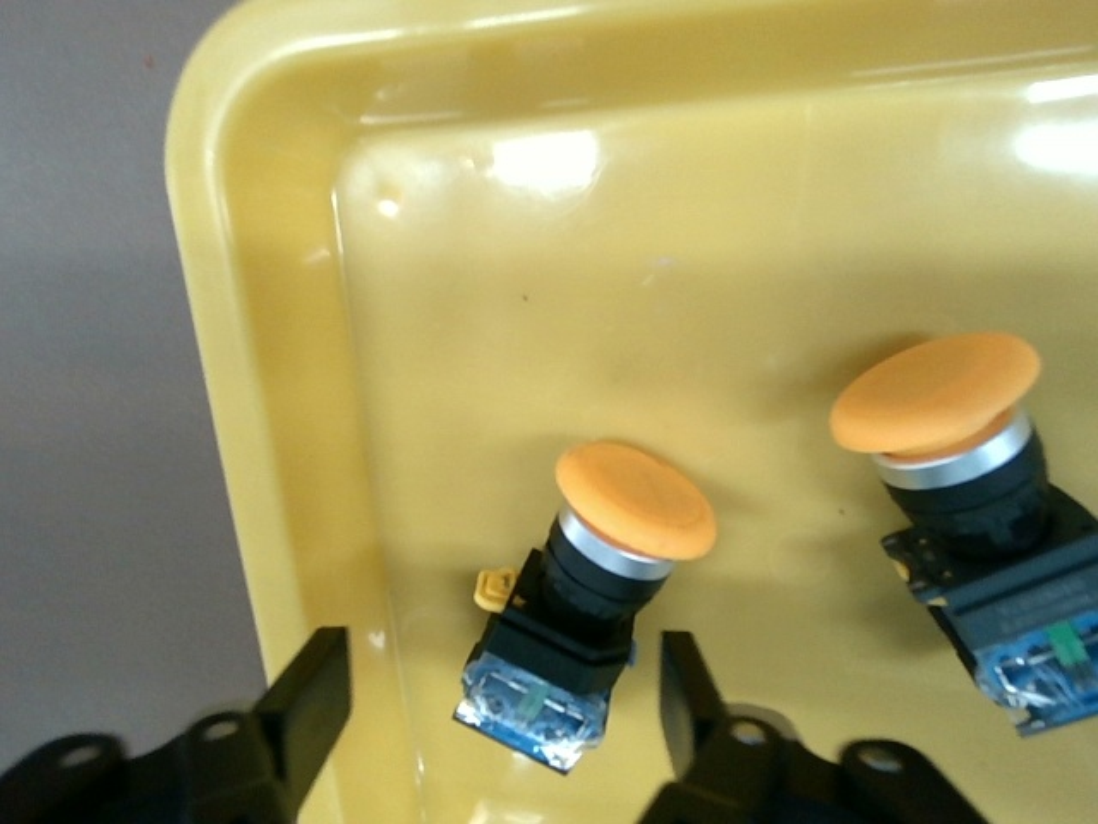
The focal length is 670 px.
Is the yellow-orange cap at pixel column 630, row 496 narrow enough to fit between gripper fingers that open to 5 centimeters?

Yes.

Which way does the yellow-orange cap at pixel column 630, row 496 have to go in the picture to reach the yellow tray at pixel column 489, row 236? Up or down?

Up.

